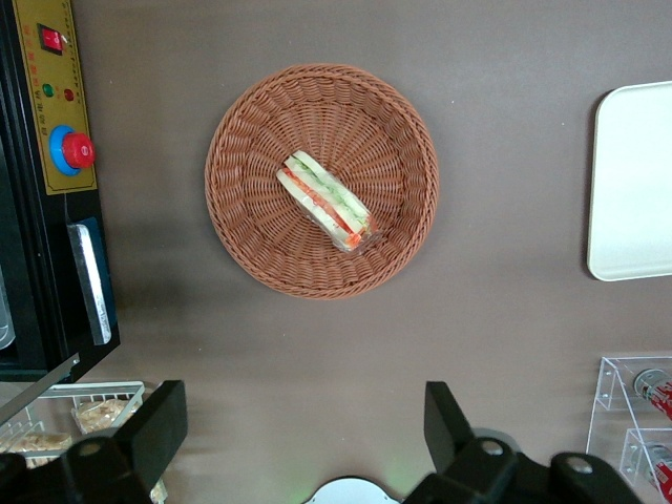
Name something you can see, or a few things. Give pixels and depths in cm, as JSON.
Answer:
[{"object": "sandwich", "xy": [326, 200], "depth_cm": 48.1}]

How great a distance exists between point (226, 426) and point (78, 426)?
244 mm

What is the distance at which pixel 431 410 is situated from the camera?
135 millimetres

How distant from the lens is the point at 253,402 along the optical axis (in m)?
0.67

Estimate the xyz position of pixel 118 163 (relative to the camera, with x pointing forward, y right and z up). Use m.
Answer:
(0.559, -0.305, 0.130)

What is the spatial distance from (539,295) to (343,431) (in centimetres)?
38.0

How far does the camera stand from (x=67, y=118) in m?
0.48

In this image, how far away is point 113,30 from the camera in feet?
1.69

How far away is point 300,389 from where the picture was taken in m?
0.66

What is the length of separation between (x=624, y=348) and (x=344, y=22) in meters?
0.63

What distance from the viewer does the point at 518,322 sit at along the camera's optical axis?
620mm

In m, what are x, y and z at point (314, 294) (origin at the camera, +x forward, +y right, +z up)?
(0.551, -0.033, -0.050)

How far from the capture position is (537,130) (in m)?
0.54

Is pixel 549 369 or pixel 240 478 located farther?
pixel 240 478

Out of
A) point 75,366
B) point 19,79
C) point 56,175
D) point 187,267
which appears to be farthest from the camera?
point 187,267

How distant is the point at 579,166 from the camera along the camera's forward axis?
55.4 cm

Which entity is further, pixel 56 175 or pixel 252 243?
pixel 252 243
